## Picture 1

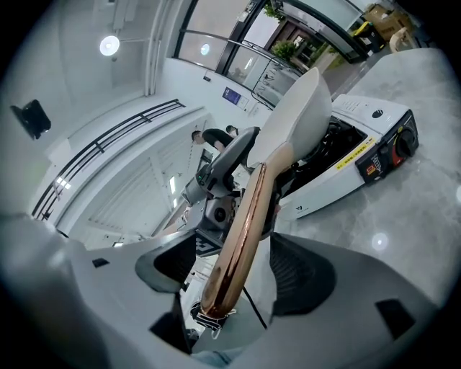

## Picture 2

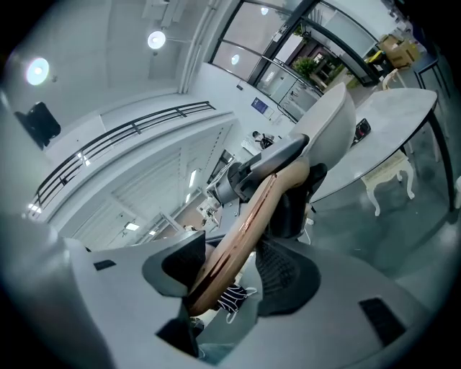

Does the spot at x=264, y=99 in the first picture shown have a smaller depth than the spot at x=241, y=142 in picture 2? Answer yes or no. yes
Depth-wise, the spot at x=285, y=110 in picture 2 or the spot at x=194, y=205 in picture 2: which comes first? spot at x=285, y=110 in picture 2
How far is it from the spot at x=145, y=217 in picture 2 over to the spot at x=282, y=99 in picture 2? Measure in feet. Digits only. 17
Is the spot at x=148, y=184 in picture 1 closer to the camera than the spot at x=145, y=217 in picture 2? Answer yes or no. yes
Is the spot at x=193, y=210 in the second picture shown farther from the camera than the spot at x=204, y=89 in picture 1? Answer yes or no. yes
